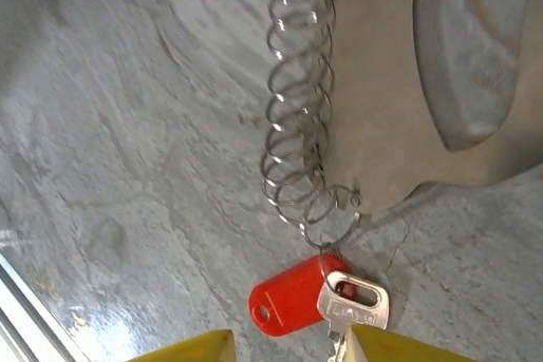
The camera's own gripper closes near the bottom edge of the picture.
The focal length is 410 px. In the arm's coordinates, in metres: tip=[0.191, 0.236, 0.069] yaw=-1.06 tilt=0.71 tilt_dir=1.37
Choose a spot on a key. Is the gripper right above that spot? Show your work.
Key: at (351, 311)
Spot straight below the gripper: (377, 294)
Offset right in the image ≈ -0.010 m
Offset up in the image ≈ -0.007 m
Image right, in the arm's axes = (cos(yaw), sin(yaw)) = (cos(-1.06), sin(-1.06)) = (0.489, -0.872)
Image up, in the arm's axes = (-sin(yaw), cos(yaw)) = (0.872, 0.489)
Move = offset right × image right + offset up × image up = -0.010 × (0.489, -0.872) + (-0.007) × (0.872, 0.489) = (-0.011, 0.005) m
Goal = tip + move = (0.191, 0.236) + (-0.011, 0.005) = (0.180, 0.241) m
Length of the move = √((-0.011)² + 0.005²) = 0.012 m
Lined up (within 0.02 m)? 0.012 < 0.02, so yes
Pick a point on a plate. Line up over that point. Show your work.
Plate: at (380, 76)
Spot straight below the gripper: (377, 294)
Offset right in the image ≈ 0.003 m
Offset up in the image ≈ 0.073 m
Image right, in the arm's axes = (cos(yaw), sin(yaw)) = (cos(-1.06), sin(-1.06)) = (0.489, -0.872)
Image up, in the arm's axes = (-sin(yaw), cos(yaw)) = (0.872, 0.489)
Move = offset right × image right + offset up × image up = 0.003 × (0.489, -0.872) + 0.073 × (0.872, 0.489) = (0.065, 0.033) m
Goal = tip + move = (0.191, 0.236) + (0.065, 0.033) = (0.256, 0.269) m
Length of the move = √(0.065² + 0.033²) = 0.073 m
Lined up before the move (within 0.02 m)? 0.073 ≥ 0.02, so no
